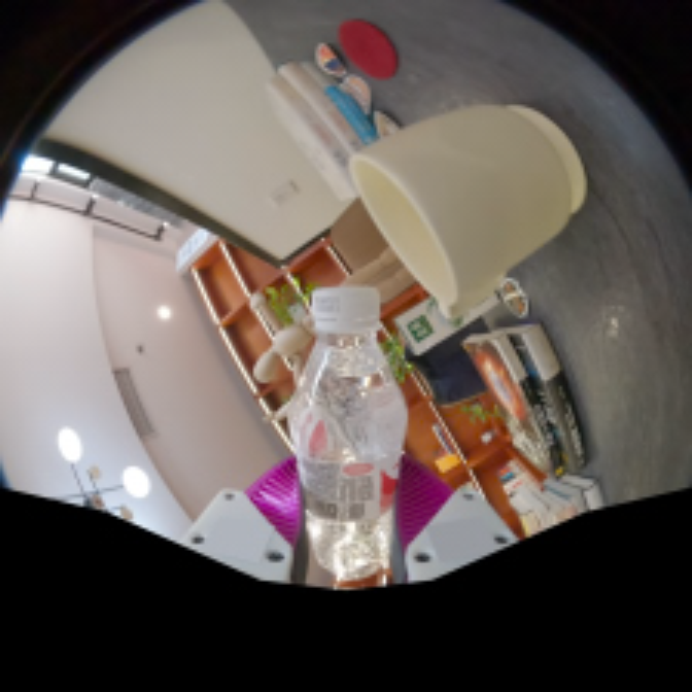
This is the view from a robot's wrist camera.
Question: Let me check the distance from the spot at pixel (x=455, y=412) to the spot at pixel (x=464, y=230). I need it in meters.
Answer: around 2.49 m

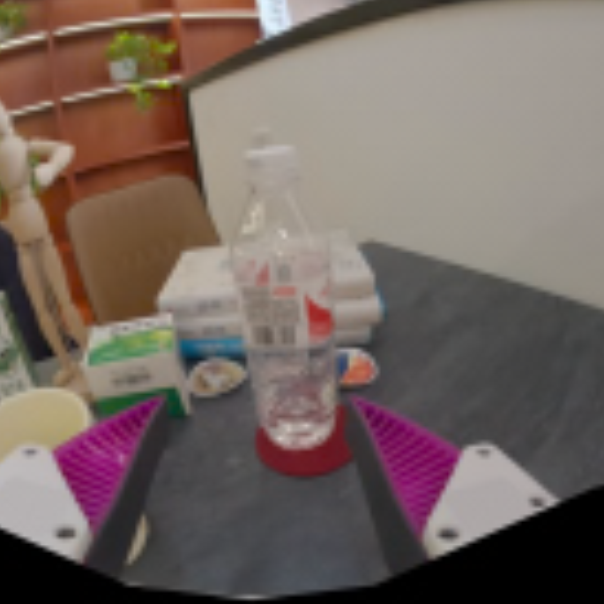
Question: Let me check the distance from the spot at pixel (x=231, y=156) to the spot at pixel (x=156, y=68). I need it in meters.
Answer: around 1.37 m

